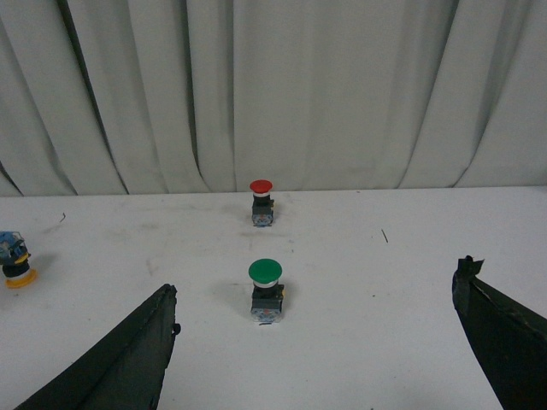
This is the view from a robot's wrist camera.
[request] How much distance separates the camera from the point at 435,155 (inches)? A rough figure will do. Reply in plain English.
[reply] It's 25 inches away.
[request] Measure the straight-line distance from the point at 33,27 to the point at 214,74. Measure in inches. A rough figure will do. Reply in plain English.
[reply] About 11 inches apart.
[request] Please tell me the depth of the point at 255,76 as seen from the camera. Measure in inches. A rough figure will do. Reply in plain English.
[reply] Its depth is about 22 inches.
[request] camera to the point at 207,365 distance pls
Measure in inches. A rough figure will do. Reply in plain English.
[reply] 14 inches from the camera.
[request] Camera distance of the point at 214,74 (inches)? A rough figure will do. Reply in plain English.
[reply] The point at 214,74 sits about 22 inches away.
